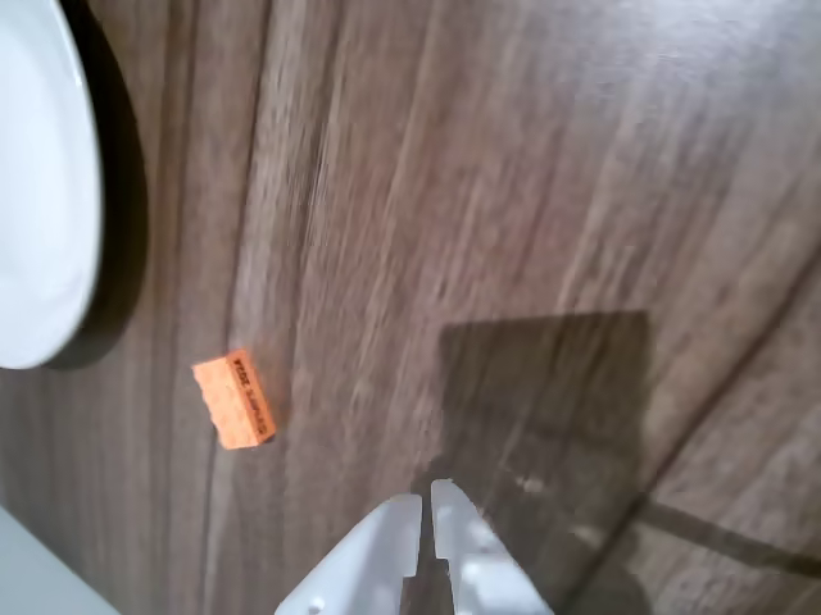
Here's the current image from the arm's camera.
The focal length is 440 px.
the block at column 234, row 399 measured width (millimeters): 22
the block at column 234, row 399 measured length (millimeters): 35
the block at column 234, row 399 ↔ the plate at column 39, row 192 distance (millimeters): 134
